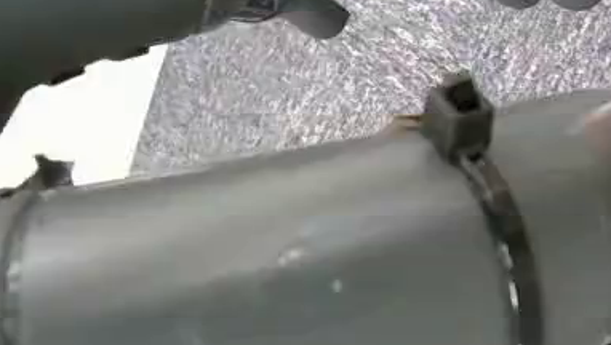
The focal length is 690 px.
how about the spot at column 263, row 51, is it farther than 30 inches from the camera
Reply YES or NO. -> YES
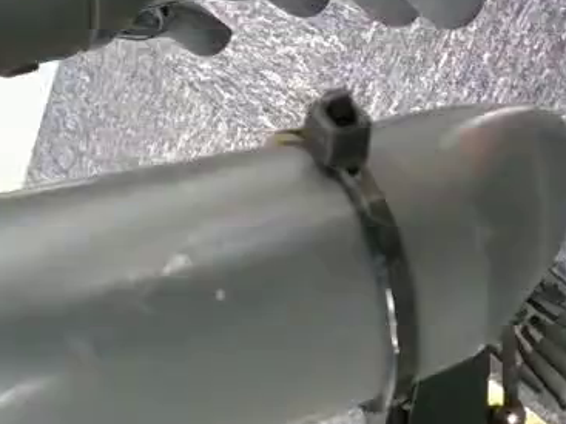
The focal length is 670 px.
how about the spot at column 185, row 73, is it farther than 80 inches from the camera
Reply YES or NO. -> NO
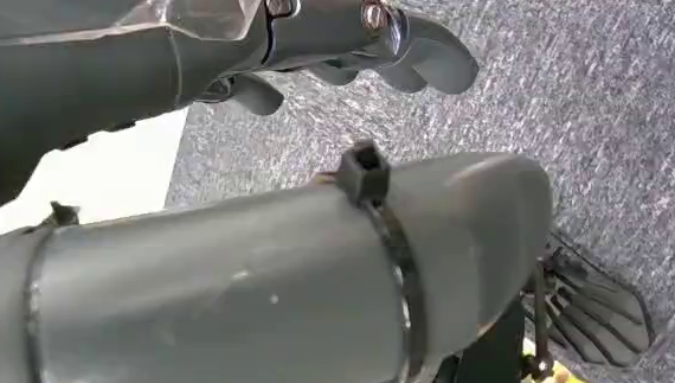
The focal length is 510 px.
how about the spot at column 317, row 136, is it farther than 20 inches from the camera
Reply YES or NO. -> YES
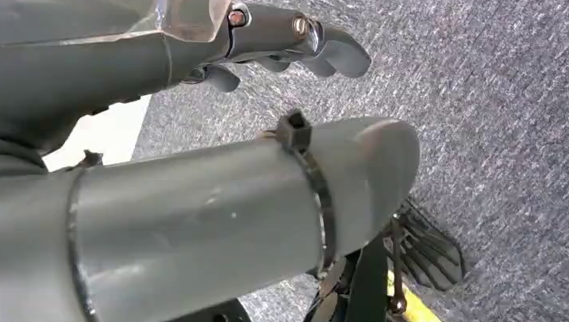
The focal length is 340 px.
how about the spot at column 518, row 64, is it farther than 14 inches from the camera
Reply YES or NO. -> YES
